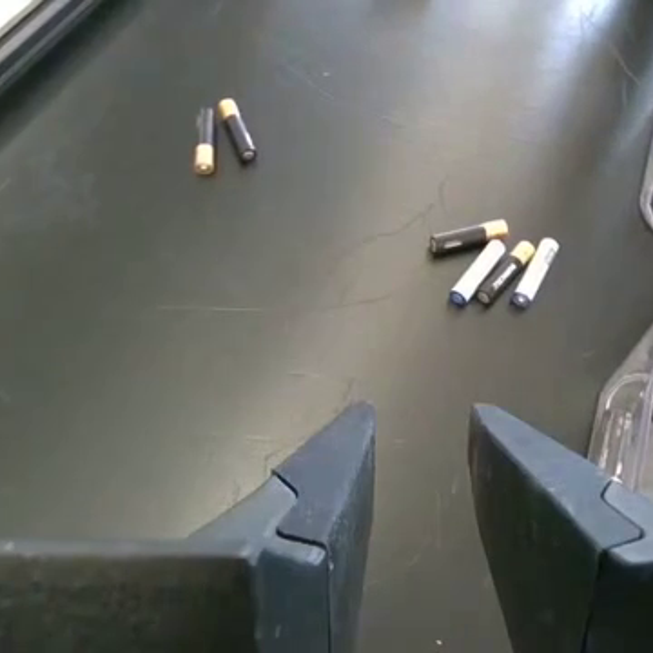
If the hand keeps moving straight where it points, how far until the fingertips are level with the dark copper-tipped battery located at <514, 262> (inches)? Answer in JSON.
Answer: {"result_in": 8.3}
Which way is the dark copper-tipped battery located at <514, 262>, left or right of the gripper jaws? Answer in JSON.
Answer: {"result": "right"}
